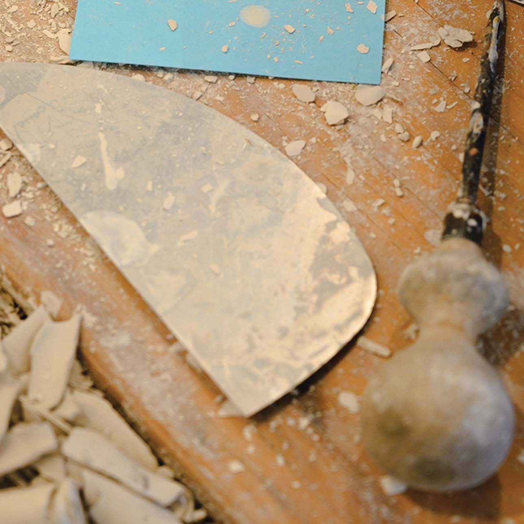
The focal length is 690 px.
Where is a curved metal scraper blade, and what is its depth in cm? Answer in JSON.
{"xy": [192, 221], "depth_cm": 17.3}
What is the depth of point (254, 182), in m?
0.178
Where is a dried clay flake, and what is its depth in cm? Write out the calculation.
Position in the image: (119, 467)
Edge pixels: (68, 437), (177, 498)
Apparent size = √((177 − 68)² + (498 − 437)²) = 125 px
Physical size ≈ 2.9 cm
Depth = focal length × physical size ÷ apparent size = 690 × 2.9 ÷ 125 = 16.0 cm
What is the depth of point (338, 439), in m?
0.159
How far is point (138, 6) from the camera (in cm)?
20.2
